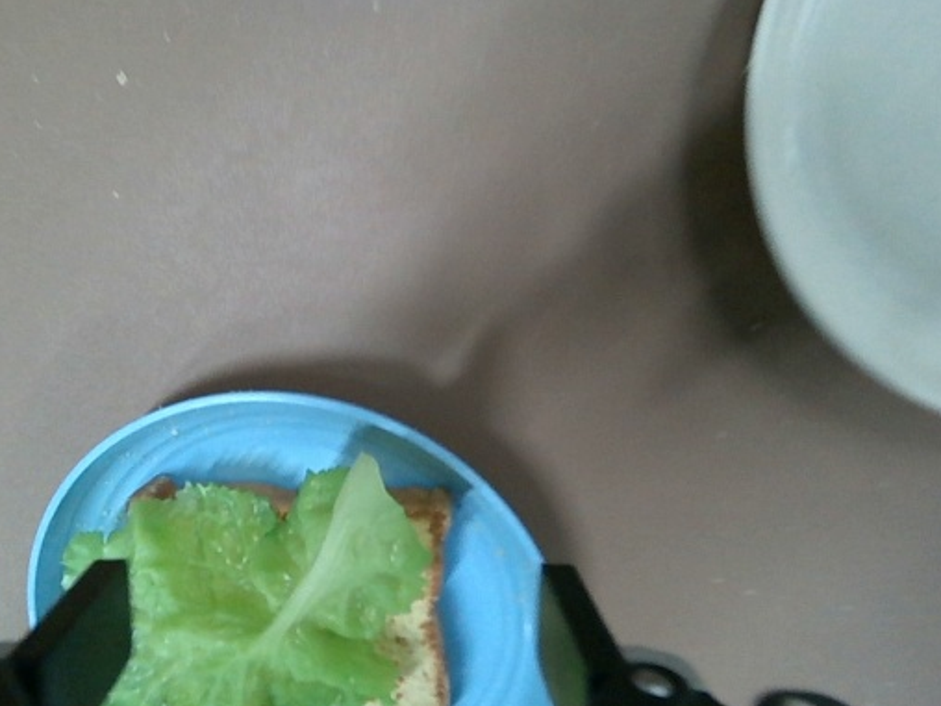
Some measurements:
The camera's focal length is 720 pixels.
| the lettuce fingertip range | 0.082 m |
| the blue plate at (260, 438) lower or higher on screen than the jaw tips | Higher |
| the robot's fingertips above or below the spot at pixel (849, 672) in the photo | Above |
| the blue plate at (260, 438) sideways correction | Left by 0.034 m |
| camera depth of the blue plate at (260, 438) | 0.250 m |
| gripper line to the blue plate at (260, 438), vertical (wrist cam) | Up by 0.009 m |
